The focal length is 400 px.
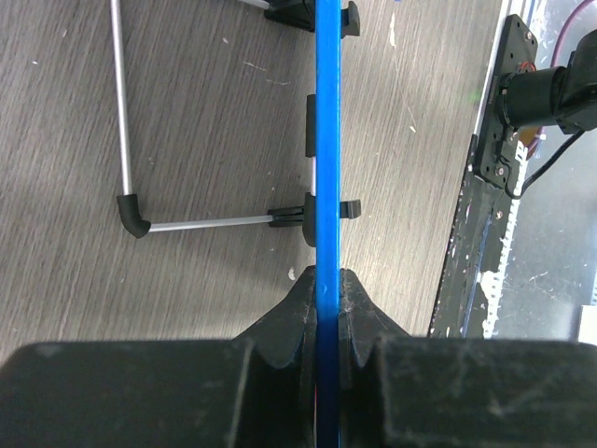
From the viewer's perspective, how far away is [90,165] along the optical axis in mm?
233

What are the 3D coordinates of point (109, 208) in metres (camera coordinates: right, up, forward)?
(-0.107, 0.009, 0.240)

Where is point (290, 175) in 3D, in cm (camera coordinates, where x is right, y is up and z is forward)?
(-0.5, 3.6, 30.6)

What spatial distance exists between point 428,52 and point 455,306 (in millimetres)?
273

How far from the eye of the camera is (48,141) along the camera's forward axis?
0.221 metres

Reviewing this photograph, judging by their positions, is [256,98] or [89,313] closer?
[89,313]

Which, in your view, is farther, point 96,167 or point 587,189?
point 587,189

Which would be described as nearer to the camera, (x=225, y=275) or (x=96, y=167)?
(x=96, y=167)

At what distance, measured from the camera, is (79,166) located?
23.0cm

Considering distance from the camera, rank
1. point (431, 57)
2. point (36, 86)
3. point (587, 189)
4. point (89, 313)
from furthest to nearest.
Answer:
1. point (587, 189)
2. point (431, 57)
3. point (89, 313)
4. point (36, 86)

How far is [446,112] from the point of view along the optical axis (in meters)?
0.409

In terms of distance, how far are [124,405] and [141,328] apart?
0.242 m

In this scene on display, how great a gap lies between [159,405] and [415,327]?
1.345ft

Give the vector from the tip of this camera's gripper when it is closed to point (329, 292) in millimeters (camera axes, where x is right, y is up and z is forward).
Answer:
(-3, 2, -51)

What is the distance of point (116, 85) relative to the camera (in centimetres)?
23.6

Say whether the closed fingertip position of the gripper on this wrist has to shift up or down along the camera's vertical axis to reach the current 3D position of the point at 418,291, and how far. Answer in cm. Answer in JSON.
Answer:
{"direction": "down", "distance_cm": 5.1}

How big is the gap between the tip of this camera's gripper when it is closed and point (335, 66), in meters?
0.079

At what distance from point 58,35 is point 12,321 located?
0.492 feet

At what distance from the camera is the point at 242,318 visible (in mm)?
294

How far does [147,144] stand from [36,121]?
0.178 ft

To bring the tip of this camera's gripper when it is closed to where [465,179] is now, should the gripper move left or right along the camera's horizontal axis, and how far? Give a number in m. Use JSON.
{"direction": "right", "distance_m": 0.177}

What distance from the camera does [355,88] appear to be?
33.6 cm

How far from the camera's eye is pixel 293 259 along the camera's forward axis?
31.4cm

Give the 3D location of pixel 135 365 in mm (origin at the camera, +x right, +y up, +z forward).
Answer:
(-14, -12, 35)

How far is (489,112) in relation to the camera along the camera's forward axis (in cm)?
44.2

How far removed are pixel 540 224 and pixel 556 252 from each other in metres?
0.079

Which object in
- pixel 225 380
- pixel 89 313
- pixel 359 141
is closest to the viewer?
pixel 225 380
